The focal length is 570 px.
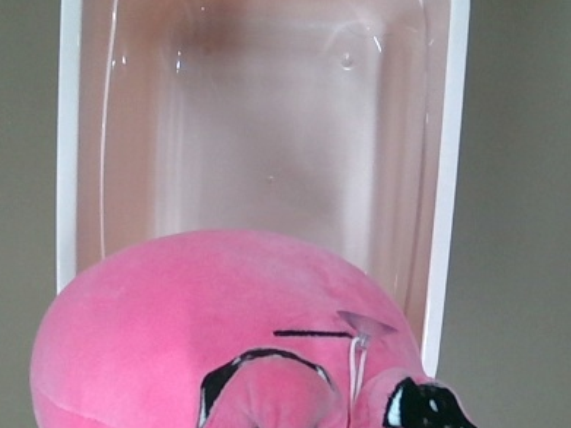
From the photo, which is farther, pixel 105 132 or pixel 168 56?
pixel 168 56

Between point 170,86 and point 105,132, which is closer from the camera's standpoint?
point 105,132

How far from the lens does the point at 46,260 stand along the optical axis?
19.15 inches

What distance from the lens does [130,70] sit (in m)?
0.441

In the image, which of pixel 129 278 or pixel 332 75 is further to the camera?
pixel 332 75

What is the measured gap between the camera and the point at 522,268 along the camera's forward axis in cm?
47.7

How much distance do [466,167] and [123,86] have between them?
0.281 meters

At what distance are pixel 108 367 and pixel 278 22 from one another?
1.115ft

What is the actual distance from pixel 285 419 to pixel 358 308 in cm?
6.6

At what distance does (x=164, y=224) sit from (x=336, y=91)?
0.587 feet

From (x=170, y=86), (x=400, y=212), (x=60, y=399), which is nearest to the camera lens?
(x=60, y=399)

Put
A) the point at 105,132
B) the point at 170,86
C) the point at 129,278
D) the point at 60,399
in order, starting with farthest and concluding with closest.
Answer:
1. the point at 170,86
2. the point at 105,132
3. the point at 129,278
4. the point at 60,399

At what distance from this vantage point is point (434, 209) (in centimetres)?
34.6

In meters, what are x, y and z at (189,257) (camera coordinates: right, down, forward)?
(-0.040, 0.019, 0.238)

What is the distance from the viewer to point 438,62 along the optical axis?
1.198ft

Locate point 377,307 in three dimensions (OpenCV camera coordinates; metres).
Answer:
(0.035, 0.036, 0.211)

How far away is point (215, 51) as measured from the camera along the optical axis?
47.1cm

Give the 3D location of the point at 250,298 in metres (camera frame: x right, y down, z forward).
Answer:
(-0.013, 0.033, 0.217)

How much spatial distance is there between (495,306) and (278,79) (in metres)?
0.268

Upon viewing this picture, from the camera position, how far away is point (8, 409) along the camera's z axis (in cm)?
49.5

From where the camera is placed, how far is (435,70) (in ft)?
1.203

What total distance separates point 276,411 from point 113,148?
31.2cm

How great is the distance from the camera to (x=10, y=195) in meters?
0.484
